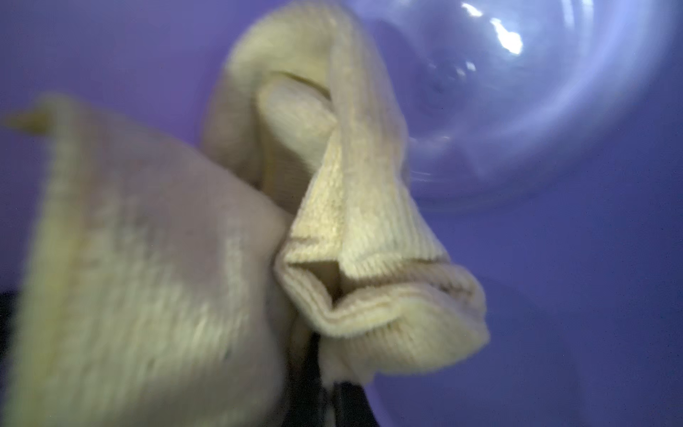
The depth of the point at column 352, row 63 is 2.4 inches.
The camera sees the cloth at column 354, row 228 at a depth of 2.5 inches.
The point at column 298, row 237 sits 2.7 inches from the camera.
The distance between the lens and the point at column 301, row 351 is 2.9 inches.
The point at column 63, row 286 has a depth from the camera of 2.0 inches.
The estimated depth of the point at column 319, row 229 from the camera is 2.6 inches.
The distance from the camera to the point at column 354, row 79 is 2.4 inches.
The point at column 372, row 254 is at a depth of 2.5 inches.
